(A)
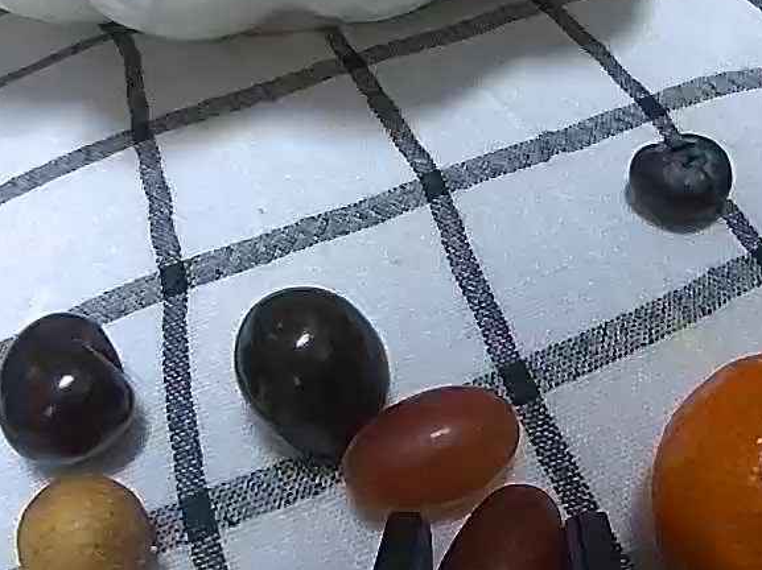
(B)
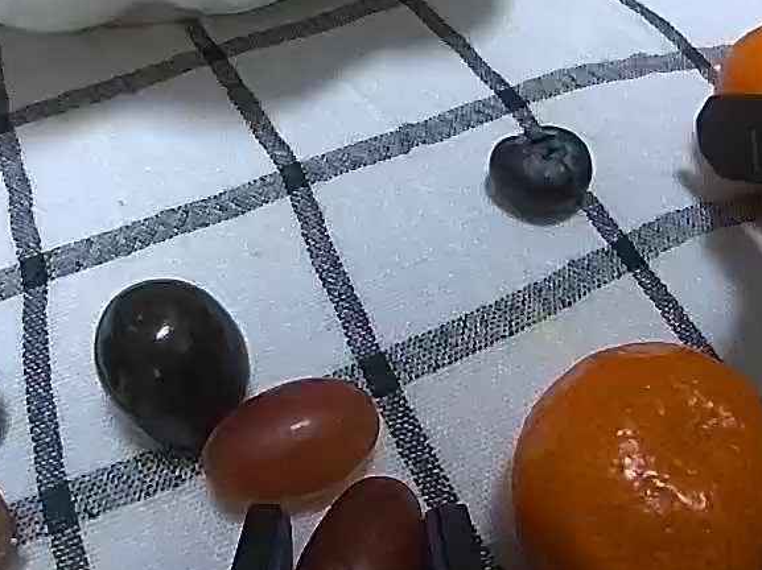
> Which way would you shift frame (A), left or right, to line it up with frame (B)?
Left.
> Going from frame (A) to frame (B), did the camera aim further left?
No.
